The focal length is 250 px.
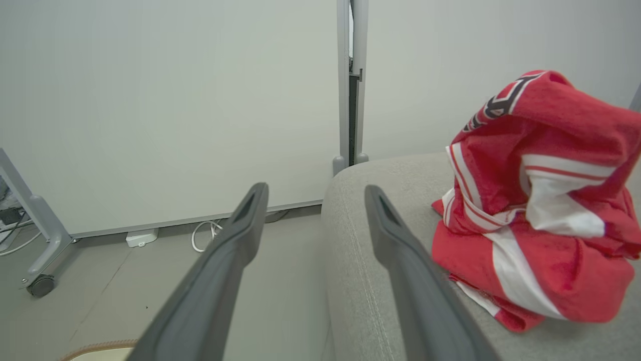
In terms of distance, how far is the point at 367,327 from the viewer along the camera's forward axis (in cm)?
25.1

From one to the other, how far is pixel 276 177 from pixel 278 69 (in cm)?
32.4

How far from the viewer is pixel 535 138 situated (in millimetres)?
190

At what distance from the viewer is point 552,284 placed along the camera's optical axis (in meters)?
0.17

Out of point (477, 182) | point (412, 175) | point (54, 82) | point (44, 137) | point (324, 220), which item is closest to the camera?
point (477, 182)

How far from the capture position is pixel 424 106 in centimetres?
74.5

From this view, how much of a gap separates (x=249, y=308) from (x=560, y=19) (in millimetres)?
1178

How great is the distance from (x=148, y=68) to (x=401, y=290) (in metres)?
0.75

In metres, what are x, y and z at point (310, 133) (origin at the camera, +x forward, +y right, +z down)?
(0.739, -0.022, -0.136)

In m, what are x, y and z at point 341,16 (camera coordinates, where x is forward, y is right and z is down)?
(0.600, 0.059, -0.403)

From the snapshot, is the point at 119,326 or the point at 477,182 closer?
the point at 477,182

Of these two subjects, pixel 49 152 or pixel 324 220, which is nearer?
pixel 324 220

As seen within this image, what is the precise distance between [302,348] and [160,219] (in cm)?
61.8

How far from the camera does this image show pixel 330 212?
45.5cm

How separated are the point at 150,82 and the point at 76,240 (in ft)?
2.36

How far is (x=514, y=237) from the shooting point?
0.21 m

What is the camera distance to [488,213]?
0.799 feet

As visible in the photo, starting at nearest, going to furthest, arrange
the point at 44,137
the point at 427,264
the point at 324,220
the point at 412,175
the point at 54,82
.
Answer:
the point at 427,264, the point at 412,175, the point at 324,220, the point at 54,82, the point at 44,137

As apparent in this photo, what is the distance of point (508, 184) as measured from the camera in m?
0.23

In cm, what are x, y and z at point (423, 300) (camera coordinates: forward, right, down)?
(6.1, 2.7, 3.1)

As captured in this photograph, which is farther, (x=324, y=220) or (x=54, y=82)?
(x=54, y=82)

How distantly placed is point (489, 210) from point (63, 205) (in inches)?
43.08

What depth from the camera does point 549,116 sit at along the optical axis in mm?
165
